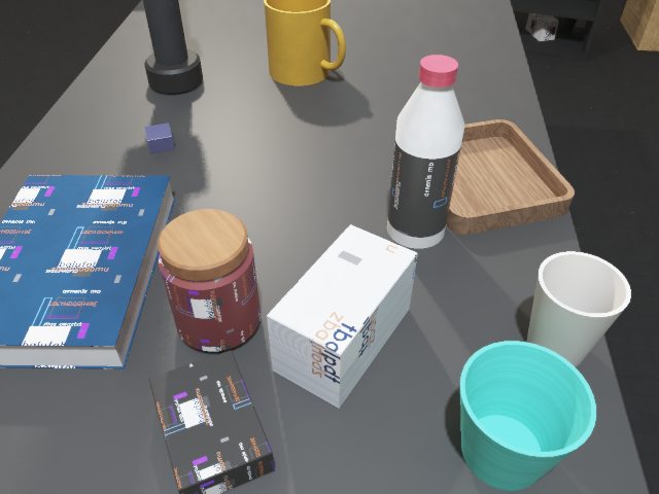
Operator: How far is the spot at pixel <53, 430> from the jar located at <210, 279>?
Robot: about 16.6 cm
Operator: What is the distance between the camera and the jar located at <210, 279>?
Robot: about 43.1 cm
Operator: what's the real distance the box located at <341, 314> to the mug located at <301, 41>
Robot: about 46.2 cm
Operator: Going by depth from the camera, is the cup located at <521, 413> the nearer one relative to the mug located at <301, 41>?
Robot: yes
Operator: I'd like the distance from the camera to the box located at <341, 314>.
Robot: about 43.0 cm
